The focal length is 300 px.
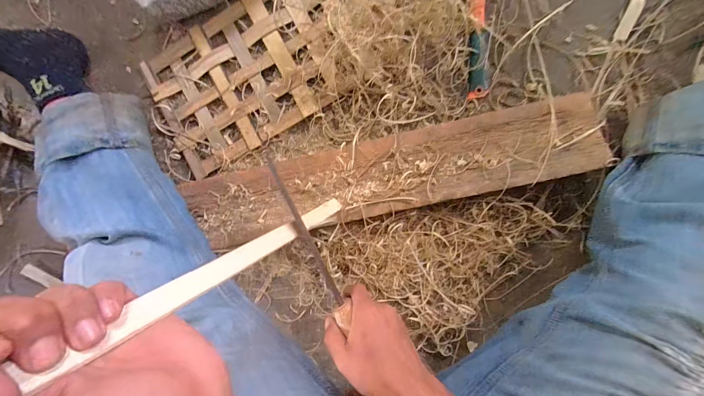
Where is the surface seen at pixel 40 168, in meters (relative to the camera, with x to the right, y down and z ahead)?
(-0.413, -0.039, 0.396)

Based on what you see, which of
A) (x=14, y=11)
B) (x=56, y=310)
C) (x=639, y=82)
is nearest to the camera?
(x=56, y=310)

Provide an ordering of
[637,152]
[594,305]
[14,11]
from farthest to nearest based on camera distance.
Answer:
[14,11], [637,152], [594,305]

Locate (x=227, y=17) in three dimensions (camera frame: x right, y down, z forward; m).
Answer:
(-0.207, -0.301, 0.499)

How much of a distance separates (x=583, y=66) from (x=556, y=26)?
2.93 inches

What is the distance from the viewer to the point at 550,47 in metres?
0.46

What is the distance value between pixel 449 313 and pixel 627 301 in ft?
0.75

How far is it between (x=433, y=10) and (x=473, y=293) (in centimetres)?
42.8

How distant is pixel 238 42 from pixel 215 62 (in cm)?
5.1

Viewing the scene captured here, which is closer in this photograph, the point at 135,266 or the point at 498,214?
the point at 135,266

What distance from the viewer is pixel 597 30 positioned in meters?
0.45

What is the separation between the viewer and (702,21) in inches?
17.08

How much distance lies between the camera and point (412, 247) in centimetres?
46.0

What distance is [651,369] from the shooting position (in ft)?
0.91

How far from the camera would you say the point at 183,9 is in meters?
0.49

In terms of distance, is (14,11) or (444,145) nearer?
(444,145)

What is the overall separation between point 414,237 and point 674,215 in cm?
29.7

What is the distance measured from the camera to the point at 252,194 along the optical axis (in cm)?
46.1

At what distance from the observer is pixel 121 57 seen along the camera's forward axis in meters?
0.52

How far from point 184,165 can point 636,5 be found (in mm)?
750

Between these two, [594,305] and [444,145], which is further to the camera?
[444,145]

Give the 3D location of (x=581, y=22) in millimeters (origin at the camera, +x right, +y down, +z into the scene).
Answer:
(349, -267, 455)

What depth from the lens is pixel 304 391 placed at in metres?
0.32
